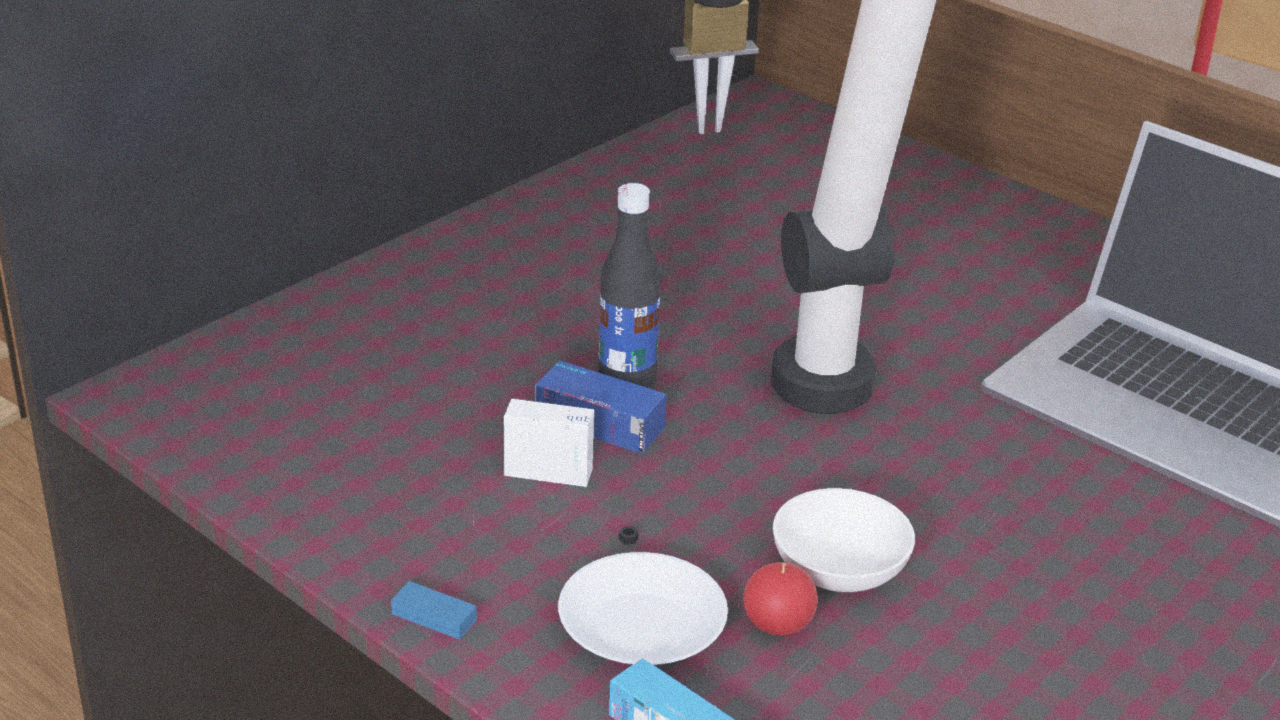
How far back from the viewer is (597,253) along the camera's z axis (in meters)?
2.158

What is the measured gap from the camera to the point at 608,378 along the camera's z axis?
1.869 m

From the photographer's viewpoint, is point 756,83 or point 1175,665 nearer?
point 1175,665

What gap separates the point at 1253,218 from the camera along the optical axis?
6.417 feet

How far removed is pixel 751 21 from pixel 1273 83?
7.678ft

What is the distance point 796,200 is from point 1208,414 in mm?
597

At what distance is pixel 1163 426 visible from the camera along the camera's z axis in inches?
74.21

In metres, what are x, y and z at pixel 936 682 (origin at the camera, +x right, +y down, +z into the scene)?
(0.251, 0.273, 1.580)

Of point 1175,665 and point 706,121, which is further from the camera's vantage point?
point 706,121

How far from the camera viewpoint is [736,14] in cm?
212.4

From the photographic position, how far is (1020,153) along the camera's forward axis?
2.323 m

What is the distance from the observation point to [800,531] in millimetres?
1721

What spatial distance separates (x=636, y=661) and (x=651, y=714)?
7.4 cm

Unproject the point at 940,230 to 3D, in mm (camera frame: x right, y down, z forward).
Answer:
(359, -155, 2230)

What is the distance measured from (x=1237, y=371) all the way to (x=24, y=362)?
124.9 centimetres

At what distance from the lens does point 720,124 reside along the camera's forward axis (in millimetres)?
2215

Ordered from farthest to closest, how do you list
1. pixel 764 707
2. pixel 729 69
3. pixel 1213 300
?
pixel 729 69 → pixel 1213 300 → pixel 764 707

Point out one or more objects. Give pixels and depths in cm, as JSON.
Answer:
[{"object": "laptop", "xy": [1175, 327], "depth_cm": 202.7}, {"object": "nut", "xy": [628, 535], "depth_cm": 171.7}]
